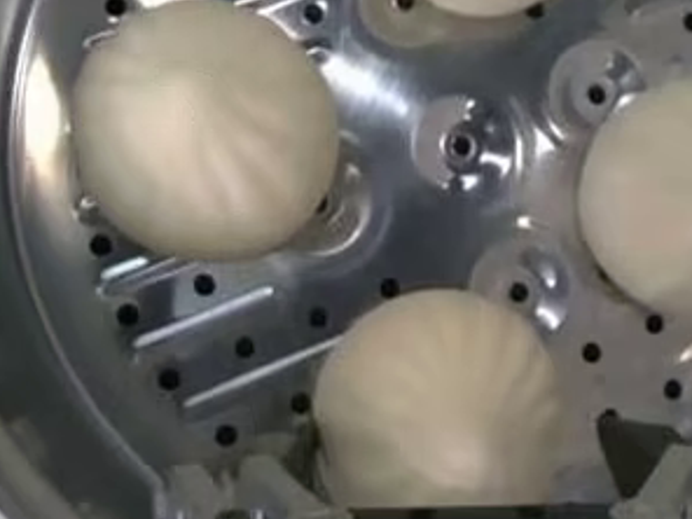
**Question:** How far off is the point at <471, 204> from whoever took this picture?
**Answer:** That's 25.3 cm.

**Question:** So is the point at <80, 188> further from the camera than 47 cm, would you say? Return a boolean.
**Answer:** False

**Question:** If you stretched a string from the point at <319, 230> straight to the point at <471, 204>, how long would it be?
**Answer:** Looks like 5.0 cm.

**Question:** How far off is the point at <672, 291> from whoever took this picture?
**Answer:** It's 22.3 cm away.

**Question:** How far away from the viewer does the point at <220, 412> sit?
**Answer:** I'd say 25.1 cm.

**Question:** Estimate the true distance between the point at <438, 459> and the point at <230, 281>.
**Answer:** Best guess: 8.5 cm.

**Question:** Depth of the point at <230, 281> from the viewer?
**Answer:** 25.0 cm, roughly.

**Question:** How far from the camera would you say the point at <319, 230> is?
**Answer:** I'd say 25.2 cm.

